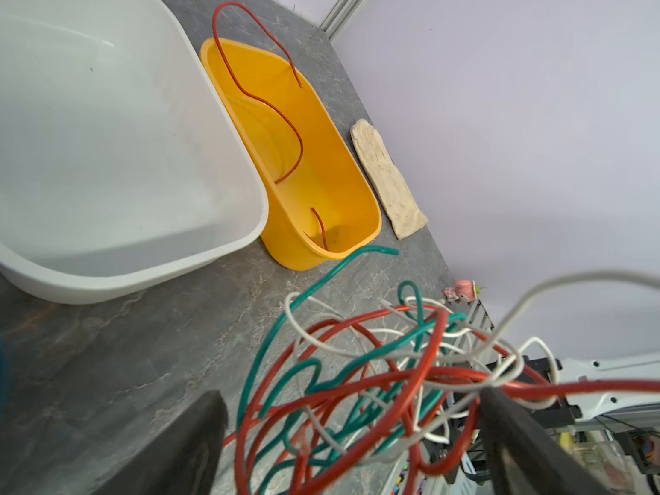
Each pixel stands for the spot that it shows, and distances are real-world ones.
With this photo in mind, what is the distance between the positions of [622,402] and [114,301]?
0.484 meters

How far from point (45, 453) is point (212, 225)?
170 mm

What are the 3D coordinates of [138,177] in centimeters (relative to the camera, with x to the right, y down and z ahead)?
(-15.9, -5.5, 25.0)

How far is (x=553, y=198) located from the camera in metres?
0.543

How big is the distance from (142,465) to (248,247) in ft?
0.785

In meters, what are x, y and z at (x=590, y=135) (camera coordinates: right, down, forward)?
(0.473, -0.189, 0.492)

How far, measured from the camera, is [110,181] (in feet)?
0.770

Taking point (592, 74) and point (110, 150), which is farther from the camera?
point (592, 74)

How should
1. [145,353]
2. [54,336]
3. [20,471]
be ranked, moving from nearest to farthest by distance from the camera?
[20,471]
[54,336]
[145,353]

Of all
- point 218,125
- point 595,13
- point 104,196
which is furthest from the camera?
point 595,13

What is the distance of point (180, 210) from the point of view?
0.864 feet

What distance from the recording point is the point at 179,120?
0.928ft

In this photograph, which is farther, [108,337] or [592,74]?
[592,74]

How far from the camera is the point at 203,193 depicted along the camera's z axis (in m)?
0.282

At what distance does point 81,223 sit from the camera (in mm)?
211

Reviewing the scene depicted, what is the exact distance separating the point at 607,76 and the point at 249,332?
678 mm

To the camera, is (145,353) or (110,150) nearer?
(145,353)

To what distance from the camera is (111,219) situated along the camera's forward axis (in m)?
0.225

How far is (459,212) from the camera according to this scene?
65.2 cm

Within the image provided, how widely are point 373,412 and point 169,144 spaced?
289mm

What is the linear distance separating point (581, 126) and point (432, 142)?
27.1 centimetres

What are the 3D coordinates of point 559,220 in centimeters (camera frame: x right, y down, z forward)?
(45.7, -5.0, 54.5)

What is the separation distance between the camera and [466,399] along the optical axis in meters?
0.073
